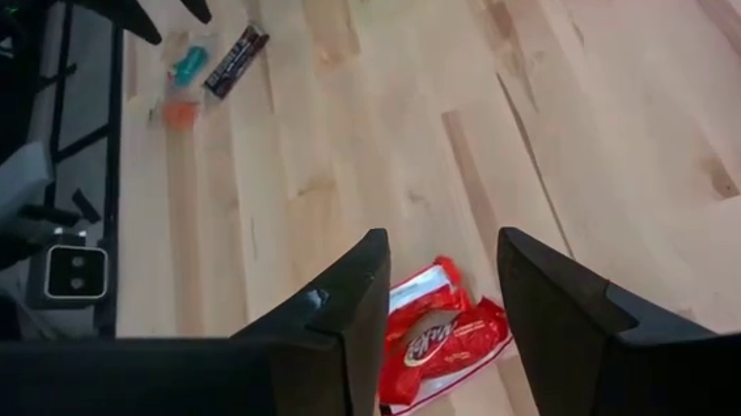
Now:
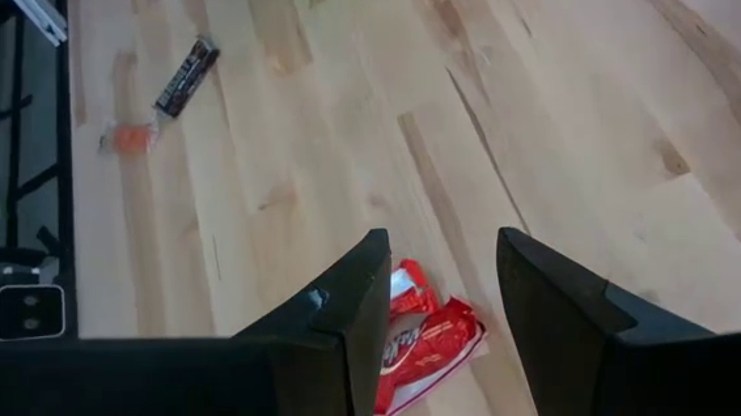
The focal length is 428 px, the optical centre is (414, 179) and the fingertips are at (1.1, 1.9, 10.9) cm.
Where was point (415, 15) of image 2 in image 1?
[467, 14]
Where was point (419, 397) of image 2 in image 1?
[444, 392]
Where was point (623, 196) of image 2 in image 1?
[667, 213]
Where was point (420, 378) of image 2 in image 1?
[447, 374]
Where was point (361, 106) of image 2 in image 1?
[406, 101]
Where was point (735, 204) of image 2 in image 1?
out of view
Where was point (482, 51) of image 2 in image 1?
[533, 56]
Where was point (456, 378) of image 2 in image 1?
[482, 377]
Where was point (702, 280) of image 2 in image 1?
out of view
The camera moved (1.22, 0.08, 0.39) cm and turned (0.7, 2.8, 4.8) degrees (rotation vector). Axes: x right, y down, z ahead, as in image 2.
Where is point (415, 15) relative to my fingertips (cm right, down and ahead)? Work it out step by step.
Same point in image 1: (467, 14)
Lens distortion: small
Without the rotation = (467, 14) rotated by (-0.7, -2.8, -4.8) degrees = (432, 18)
Disparity in x = 432 - 415 = 17 px
Pixels from centre = 432 - 414 = 18 px
Depth = (focal length * move right - pixels from centre * move ahead) / disparity = (428 * 1.22 - 18 * 0.39) / 17 = (522.16 - 7.02) / 17 = 515.14 / 17 = 30.3 cm
Right of the camera = (x - centre x) * depth / focal length = (415 - 414) * 30.3 / 428 = 0.1 cm
Down from the camera = (y - centre y) * depth / focal length = (15 - 179) * 30.3 / 428 = -11.6 cm
From the fingertips = (right, down, depth) - fingertips = (0.1, -11.6, 30.3) - (1.1, 1.9, 10.9) = (-1.0, -13.5, 19.4) cm
Is that point where the fingertips would close? no
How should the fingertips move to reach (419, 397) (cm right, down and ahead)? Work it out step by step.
Same point in image 1: (444, 392)
Lens distortion: small
Without the rotation = (444, 392) rotated by (-0.7, -2.8, -4.8) degrees = (441, 395)
Disparity in x = 441 - 419 = 22 px
Pixels from centre = 441 - 414 = 27 px
Depth = (focal length * move right - pixels from centre * move ahead) / disparity = (428 * 1.22 - 27 * 0.39) / 22 = (522.16 - 10.53) / 22 = 511.63 / 22 = 23.3 cm
Right of the camera = (x - centre x) * depth / focal length = (419 - 414) * 23.3 / 428 = 0.3 cm
Down from the camera = (y - centre y) * depth / focal length = (397 - 179) * 23.3 / 428 = 11.9 cm
From the fingertips = (right, down, depth) - fingertips = (0.3, 11.9, 23.3) - (1.1, 1.9, 10.9) = (-0.8, 10.0, 12.4) cm
Is that point where the fingertips would close? no
